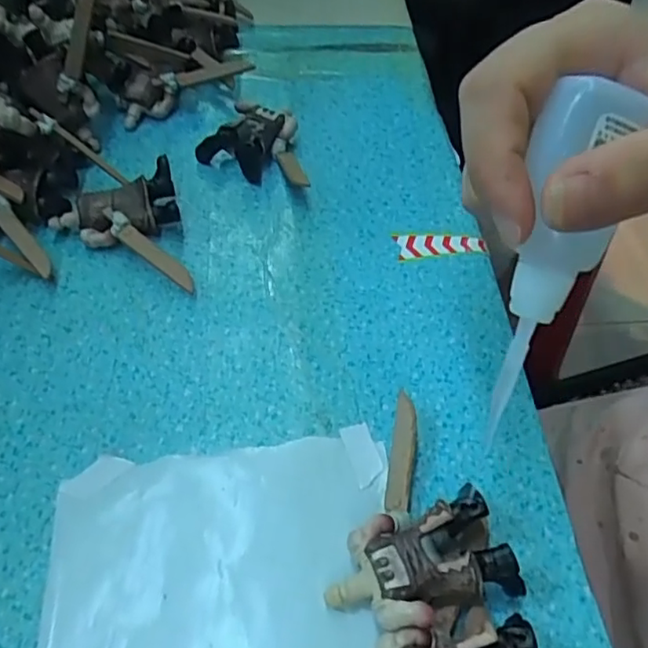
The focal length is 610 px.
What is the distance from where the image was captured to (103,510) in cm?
21.5

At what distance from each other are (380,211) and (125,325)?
0.138 meters

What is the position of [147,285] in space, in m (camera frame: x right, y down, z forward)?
(-0.081, -0.017, 0.279)

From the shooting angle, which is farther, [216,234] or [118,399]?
[216,234]

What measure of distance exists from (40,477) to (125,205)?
128 mm

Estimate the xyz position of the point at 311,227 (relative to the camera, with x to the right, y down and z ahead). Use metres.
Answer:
(-0.006, -0.048, 0.304)

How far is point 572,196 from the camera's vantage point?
15.0 centimetres

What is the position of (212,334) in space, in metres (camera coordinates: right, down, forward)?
(-0.049, 0.005, 0.265)

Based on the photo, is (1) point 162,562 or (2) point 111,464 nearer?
(1) point 162,562

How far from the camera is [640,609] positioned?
0.295 meters

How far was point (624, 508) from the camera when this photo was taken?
342mm

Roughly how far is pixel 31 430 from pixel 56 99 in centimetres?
17.6

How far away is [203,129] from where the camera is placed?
1.142 feet

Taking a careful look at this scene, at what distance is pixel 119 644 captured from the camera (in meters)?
0.190

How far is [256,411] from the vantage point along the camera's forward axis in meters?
0.244

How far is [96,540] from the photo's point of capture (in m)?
0.209

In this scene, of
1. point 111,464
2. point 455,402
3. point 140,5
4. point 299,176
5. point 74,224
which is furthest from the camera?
point 140,5

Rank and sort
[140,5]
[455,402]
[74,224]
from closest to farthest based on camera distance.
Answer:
[455,402] < [74,224] < [140,5]

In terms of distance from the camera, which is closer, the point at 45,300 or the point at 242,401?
the point at 242,401

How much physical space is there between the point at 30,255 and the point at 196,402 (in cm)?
10.6

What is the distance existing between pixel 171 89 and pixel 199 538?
9.88 inches

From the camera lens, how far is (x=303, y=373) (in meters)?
0.255

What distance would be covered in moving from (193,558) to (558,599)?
12.4 centimetres
